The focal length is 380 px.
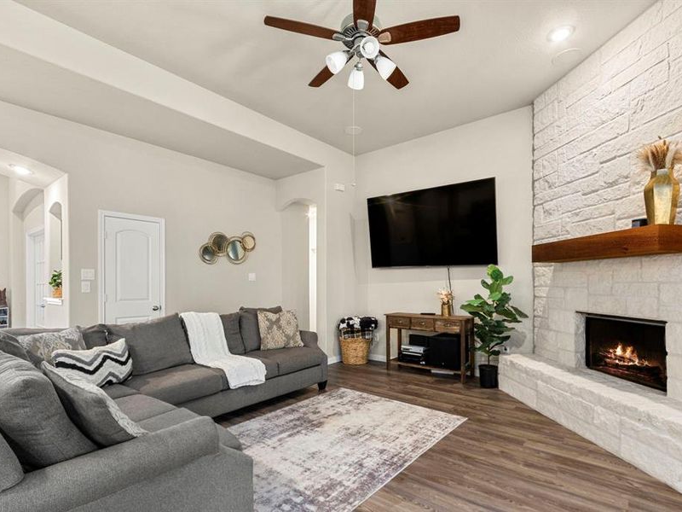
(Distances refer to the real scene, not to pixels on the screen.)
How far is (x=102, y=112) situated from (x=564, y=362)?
16.3ft

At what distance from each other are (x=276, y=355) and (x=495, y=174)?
327 centimetres

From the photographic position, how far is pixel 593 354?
3.35 m

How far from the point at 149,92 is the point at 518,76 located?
3.43 m

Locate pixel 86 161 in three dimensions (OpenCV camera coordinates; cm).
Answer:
(-271, -101, 412)

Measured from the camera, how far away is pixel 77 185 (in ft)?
13.3

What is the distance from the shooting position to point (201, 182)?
204 inches

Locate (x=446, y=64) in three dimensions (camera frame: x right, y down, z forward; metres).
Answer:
(0.95, -1.73, 3.44)

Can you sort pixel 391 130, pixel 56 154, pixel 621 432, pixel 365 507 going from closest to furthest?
pixel 365 507 < pixel 621 432 < pixel 56 154 < pixel 391 130

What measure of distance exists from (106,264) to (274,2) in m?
3.23

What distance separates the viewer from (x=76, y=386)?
1425mm

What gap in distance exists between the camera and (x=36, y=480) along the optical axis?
1.17 meters

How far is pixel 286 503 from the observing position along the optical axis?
6.83 feet

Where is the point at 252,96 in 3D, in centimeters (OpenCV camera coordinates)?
(-92, -167, 401)

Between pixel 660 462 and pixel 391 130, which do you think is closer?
pixel 660 462

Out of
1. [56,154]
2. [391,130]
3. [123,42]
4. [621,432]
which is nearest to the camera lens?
[621,432]

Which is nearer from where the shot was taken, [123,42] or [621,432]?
[621,432]

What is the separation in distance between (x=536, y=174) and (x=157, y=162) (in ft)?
14.5

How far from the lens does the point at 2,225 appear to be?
21.4 ft

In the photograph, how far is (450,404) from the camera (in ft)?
11.8

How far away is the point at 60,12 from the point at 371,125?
10.3 feet

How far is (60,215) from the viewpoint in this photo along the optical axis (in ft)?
16.1
